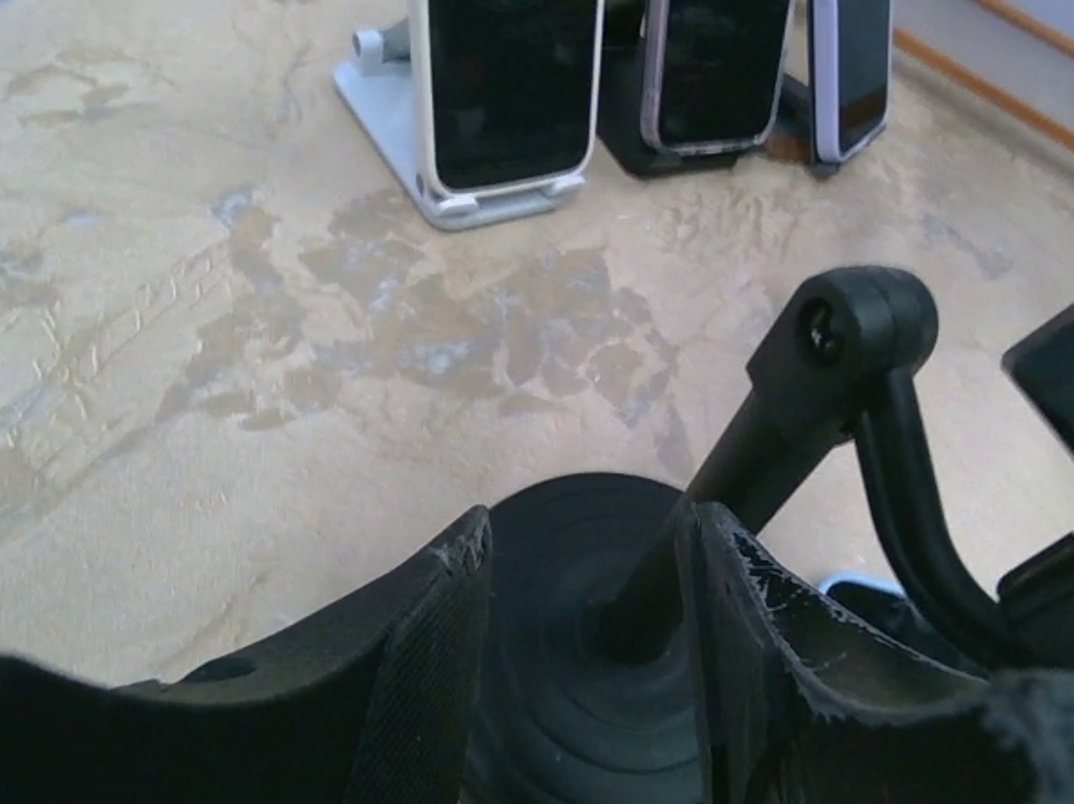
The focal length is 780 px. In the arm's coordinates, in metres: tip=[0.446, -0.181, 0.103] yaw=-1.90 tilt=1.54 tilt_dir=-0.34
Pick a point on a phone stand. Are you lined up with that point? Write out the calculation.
Phone stand: pixel (644, 161)
Going straight down, the gripper lands at: (538, 667)
Offset right in the picture ≈ 0.029 m
Offset up in the picture ≈ 0.240 m
Picture right, in the arm's axes = (cos(yaw), sin(yaw)) = (cos(-1.90), sin(-1.90)) = (-0.323, -0.946)
Picture up, in the arm's axes = (-sin(yaw), cos(yaw)) = (0.946, -0.323)
Move = offset right * picture right + offset up * picture up = 0.029 * (-0.323, -0.946) + 0.240 * (0.946, -0.323) = (0.218, -0.105) m
New position = tip + move = (0.446, -0.181) + (0.218, -0.105) = (0.664, -0.286) m
Distance to move = sqrt(0.218^2 + (-0.105)^2) = 0.242 m
Lined up (within 0.02 m)? 0.242 >= 0.02, so no
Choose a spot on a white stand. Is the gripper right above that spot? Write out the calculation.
White stand: pixel (373, 80)
Going straight down, the gripper lands at: (538, 667)
Offset right in the picture ≈ -0.098 m
Offset up in the picture ≈ 0.253 m
Picture right, in the arm's axes = (cos(yaw), sin(yaw)) = (cos(-1.90), sin(-1.90)) = (-0.323, -0.946)
Picture up, in the arm's axes = (-sin(yaw), cos(yaw)) = (0.946, -0.323)
Move = offset right * picture right + offset up * picture up = -0.098 * (-0.323, -0.946) + 0.253 * (0.946, -0.323) = (0.271, 0.011) m
New position = tip + move = (0.446, -0.181) + (0.271, 0.011) = (0.717, -0.170) m
Distance to move = sqrt(0.271^2 + 0.011^2) = 0.271 m
Lined up (within 0.02 m)? 0.271 >= 0.02, so no
